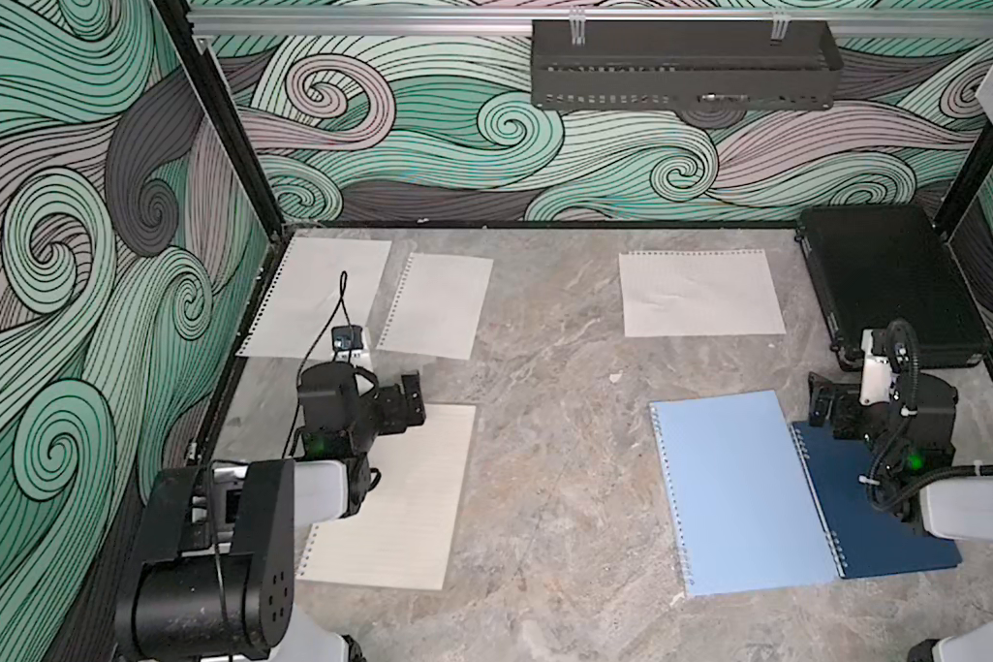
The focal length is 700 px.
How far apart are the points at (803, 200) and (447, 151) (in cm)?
62.6
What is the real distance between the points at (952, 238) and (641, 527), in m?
0.802
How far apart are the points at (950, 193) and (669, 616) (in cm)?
85.6
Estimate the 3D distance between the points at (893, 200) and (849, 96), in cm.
27.2
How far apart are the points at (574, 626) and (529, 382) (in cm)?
34.0
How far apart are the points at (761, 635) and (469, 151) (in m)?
0.820
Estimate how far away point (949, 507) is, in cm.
64.5
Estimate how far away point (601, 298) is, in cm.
113.2
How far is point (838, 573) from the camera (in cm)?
84.7
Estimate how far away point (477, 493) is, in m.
0.922
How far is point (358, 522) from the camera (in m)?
0.892
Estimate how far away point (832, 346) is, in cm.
105.0
